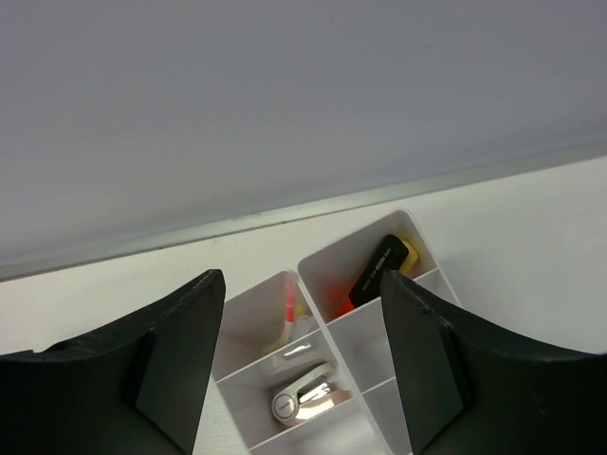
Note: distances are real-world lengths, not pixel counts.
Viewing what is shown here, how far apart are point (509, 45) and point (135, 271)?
0.492m

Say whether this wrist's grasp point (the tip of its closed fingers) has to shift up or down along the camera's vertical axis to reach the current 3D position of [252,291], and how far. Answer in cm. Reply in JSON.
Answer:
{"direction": "down", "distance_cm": 2.9}

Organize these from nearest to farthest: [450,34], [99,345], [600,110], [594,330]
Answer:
1. [99,345]
2. [450,34]
3. [594,330]
4. [600,110]

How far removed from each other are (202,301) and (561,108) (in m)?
0.398

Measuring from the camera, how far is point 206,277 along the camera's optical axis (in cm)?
13.3

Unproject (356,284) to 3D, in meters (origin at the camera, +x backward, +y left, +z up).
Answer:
(-0.315, -0.047, -0.050)

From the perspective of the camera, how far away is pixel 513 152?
415 mm

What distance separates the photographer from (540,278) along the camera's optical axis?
0.348 m

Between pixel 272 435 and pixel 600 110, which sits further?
pixel 600 110

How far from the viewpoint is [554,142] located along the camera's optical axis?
1.318 ft

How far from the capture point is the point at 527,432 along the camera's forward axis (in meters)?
0.056

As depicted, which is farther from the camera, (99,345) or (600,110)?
(600,110)

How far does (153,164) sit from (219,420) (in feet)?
0.919

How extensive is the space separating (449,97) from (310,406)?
12.20 inches

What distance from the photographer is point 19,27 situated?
0.257 meters

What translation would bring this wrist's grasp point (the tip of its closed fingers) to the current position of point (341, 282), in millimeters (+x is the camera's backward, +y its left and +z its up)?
(-169, -35, -27)

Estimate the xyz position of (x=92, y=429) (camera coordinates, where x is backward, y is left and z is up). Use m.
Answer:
(-0.062, 0.035, -0.034)

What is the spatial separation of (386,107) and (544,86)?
0.466ft

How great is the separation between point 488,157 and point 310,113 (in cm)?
22.1

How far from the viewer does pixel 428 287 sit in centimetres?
27.9

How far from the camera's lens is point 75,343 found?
0.251 ft

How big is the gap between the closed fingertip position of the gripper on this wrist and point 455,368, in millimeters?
80

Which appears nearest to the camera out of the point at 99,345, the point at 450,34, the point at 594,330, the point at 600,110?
the point at 99,345

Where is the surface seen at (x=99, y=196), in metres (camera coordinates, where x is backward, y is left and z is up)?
(-0.458, 0.248, 0.036)

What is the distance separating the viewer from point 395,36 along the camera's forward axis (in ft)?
0.924

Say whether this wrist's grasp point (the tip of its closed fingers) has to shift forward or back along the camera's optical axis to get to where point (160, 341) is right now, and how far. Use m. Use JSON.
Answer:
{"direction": "back", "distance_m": 0.063}

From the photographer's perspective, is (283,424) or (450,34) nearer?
(450,34)
